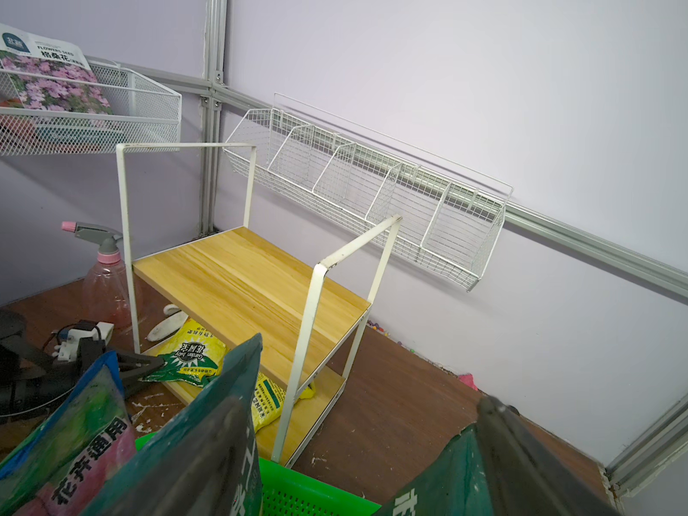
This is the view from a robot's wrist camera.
Q1. Sideways distance, fingertips to the green basket at pixel (295, 495)?
A. 7.3 cm right B. 7.3 cm left
A1. B.

Q2. Is the green basket at pixel (295, 495) still farther away than 19 cm along the line the tool tip is pointing?
A. No B. Yes
A2. A.

Q3. Measure how far the green basket at pixel (295, 495) sits above or below the gripper's centerline in the wrist view.
A. 28.9 cm up B. 28.9 cm down
A3. B.

